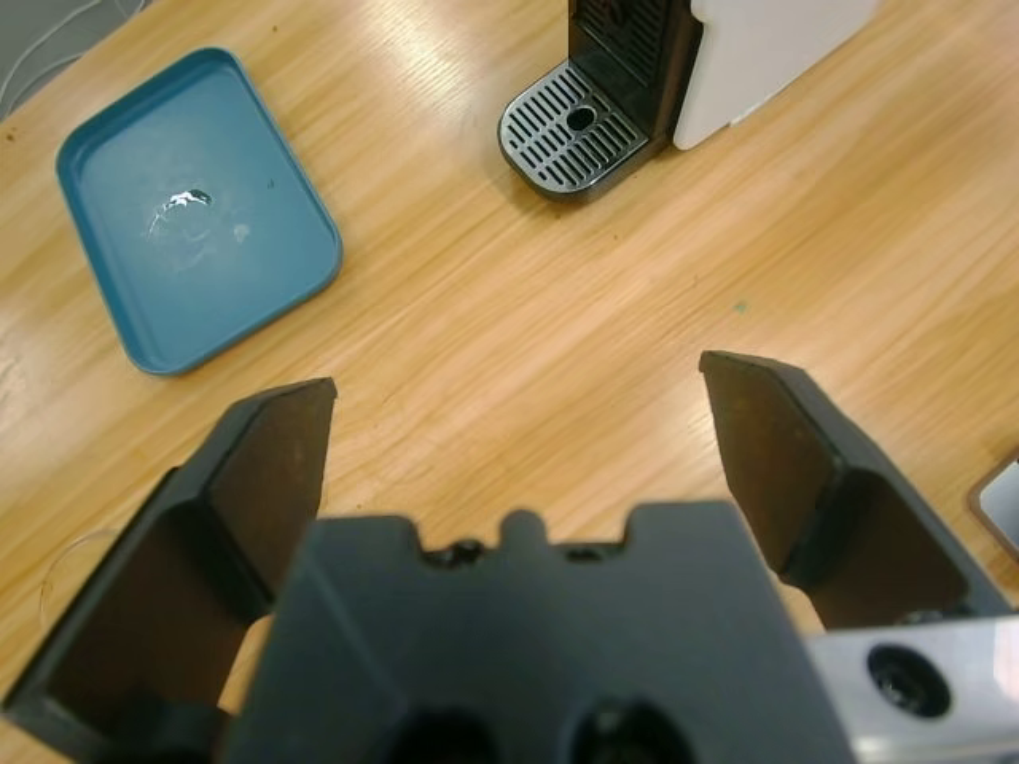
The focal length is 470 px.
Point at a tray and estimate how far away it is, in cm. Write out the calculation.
Position in the image: (193, 209)
Endpoints: (92, 270), (290, 151)
Apparent size = sqrt((290 - 92)^2 + (270 - 151)^2) = 231 px
Physical size ≈ 17.1 cm
Distance from the camera = focal length * physical size / apparent size = 470 * 17.1 / 231 = 34.8 cm
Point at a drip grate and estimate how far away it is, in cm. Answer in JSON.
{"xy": [573, 131], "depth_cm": 30.7}
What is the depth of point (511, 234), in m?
0.327
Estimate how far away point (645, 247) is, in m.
0.316
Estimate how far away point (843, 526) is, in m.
0.077
